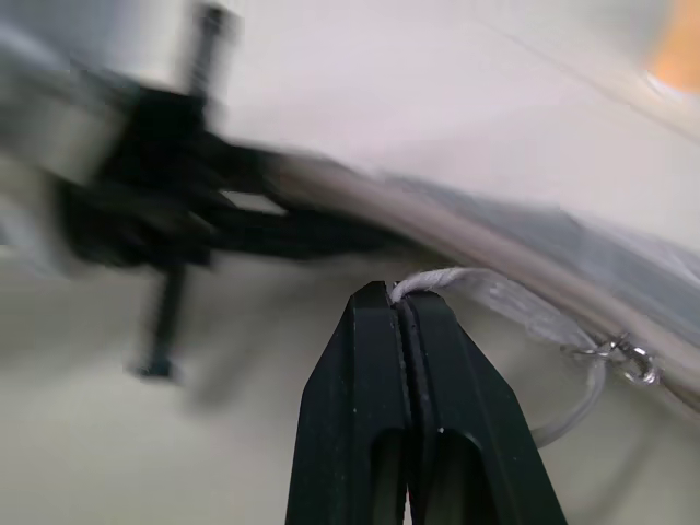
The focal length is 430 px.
### Depth estimate for pixel 168,360, please. Use a full sentence.
Looking through the camera, pixel 168,360 is about 12.6 centimeters away.

### Camera distance of pixel 653,81? Use a full sentence.
Pixel 653,81 appears at a camera distance of 30.2 centimeters.

### How much distance lies between pixel 393,324 and pixel 221,377, point to point? Use a full sentence.
Taking depth into account, pixel 393,324 and pixel 221,377 are 9.1 centimeters apart.

### Pixel 168,360 is how far from pixel 653,81? Use a full sentence.
The vector from pixel 653,81 to pixel 168,360 has a length of 35.9 centimeters.

### Compute the depth of pixel 193,407 in camera coordinates. Use a full sentence.
From the look of it, pixel 193,407 is 13.9 centimeters from the camera.

### Please tell me the depth of pixel 385,342 as seen from the camera. Use a full sentence.
Seen from the camera, pixel 385,342 lies at a depth of 6.8 centimeters.

### Please report the distance between the lens and pixel 221,377. Use a full sentence.
The image puts pixel 221,377 at a depth of 14.3 centimeters.

### Estimate the camera's range to pixel 393,324. Use a full sentence.
In this image, the depth of pixel 393,324 is roughly 7.2 centimeters.

